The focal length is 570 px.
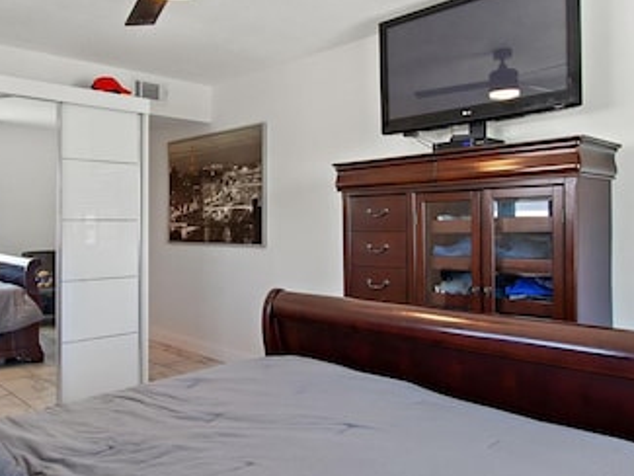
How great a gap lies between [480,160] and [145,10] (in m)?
1.78

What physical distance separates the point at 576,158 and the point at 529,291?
0.66 m

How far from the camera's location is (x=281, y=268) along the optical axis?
464 centimetres

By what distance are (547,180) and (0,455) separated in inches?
96.8

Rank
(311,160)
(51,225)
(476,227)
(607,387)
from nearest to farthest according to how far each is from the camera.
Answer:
1. (607,387)
2. (476,227)
3. (51,225)
4. (311,160)

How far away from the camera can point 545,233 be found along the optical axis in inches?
111

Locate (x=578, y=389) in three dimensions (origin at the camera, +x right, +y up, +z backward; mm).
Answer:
(769, -449, -1824)

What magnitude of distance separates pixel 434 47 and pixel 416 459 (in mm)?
2538

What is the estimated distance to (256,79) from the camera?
482 centimetres

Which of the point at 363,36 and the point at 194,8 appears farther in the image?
the point at 363,36

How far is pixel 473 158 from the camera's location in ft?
9.76

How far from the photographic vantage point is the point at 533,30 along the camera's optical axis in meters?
2.95

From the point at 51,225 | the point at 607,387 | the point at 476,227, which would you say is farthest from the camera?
the point at 51,225

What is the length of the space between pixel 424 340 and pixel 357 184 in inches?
60.3

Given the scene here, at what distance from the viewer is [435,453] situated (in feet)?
4.77

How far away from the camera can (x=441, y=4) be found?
3229 millimetres

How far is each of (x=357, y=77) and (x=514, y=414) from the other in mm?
2834

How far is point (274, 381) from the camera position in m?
2.04

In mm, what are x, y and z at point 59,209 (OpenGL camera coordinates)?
(-1798, 199, -3749)

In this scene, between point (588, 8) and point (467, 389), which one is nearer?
point (467, 389)

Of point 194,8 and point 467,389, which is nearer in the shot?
point 467,389

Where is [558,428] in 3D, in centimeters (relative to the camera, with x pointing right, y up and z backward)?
(66, -53, -170)

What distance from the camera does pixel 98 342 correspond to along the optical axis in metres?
3.95
